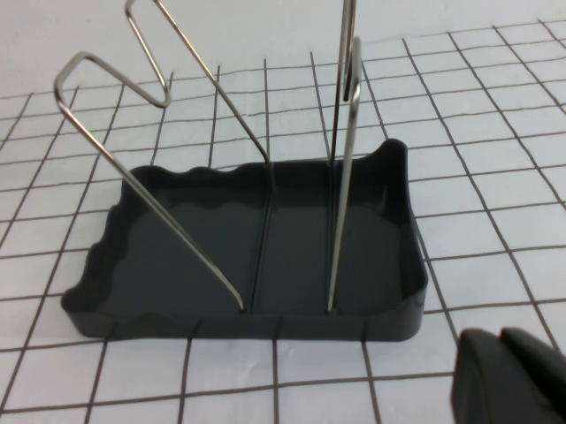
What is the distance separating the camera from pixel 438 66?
53.9 centimetres

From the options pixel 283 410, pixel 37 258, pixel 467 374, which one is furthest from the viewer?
pixel 37 258

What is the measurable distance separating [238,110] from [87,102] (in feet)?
0.507

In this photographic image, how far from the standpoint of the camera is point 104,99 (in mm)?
540

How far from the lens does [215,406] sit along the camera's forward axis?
0.281m

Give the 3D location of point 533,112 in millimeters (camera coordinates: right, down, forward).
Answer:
(217, -96, 467)

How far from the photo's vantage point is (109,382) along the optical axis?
0.970 ft

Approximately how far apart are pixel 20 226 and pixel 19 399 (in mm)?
156

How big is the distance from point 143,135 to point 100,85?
4.64 inches

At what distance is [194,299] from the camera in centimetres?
33.6

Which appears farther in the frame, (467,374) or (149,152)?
(149,152)

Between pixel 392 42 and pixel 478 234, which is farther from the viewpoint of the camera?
pixel 392 42

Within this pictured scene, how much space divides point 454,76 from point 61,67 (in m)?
0.396

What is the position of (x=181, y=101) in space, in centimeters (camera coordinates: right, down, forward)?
(-9.8, -12.0, 52.7)

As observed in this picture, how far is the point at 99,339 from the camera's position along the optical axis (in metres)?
0.317

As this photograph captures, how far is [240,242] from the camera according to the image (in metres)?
0.370

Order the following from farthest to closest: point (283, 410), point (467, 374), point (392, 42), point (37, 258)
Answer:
point (392, 42), point (37, 258), point (283, 410), point (467, 374)

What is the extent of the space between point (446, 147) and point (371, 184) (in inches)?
3.25

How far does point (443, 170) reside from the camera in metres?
0.417

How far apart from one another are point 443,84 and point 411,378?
0.324 m

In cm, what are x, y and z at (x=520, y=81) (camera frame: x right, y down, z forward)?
(22.4, -13.3, 50.7)

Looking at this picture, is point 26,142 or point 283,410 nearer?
point 283,410

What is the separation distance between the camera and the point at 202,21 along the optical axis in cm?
54.0
